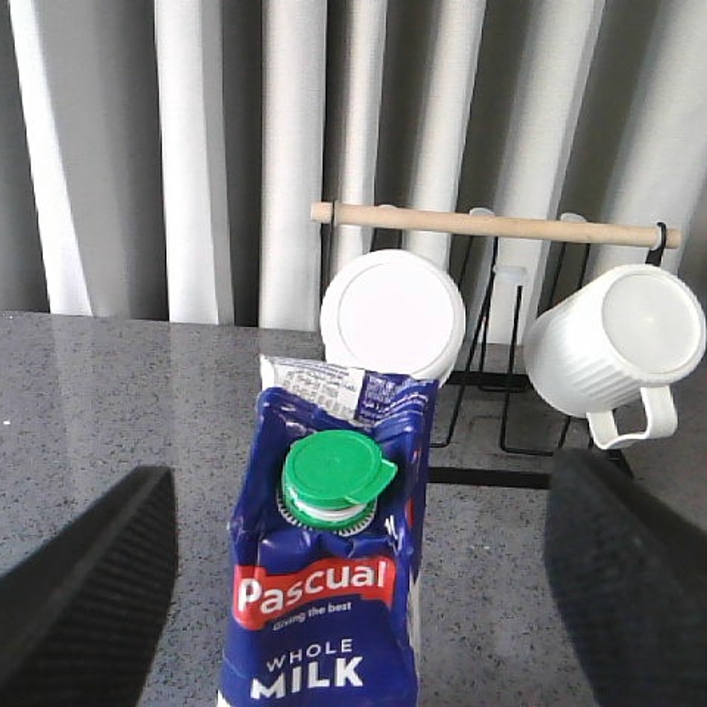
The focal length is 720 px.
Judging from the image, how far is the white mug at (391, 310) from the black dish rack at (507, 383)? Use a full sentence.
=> The real-world distance between the white mug at (391, 310) and the black dish rack at (507, 383) is approximately 19.5 cm.
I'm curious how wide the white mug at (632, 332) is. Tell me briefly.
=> In reality, the white mug at (632, 332) is 11.2 cm wide.
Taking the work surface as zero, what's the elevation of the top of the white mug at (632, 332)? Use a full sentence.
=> Measured up from the work surface, the highest point of the white mug at (632, 332) is at 16.9 cm.
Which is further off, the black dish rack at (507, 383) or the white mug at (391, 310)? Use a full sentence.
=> Between the black dish rack at (507, 383) and the white mug at (391, 310), the object deeper in the scene is the black dish rack.
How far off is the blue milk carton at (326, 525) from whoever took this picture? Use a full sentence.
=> The camera sees the blue milk carton at (326, 525) at a depth of 21.5 cm.
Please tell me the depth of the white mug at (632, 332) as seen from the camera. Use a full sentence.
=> The distance between the lens and the white mug at (632, 332) is 42.3 cm.
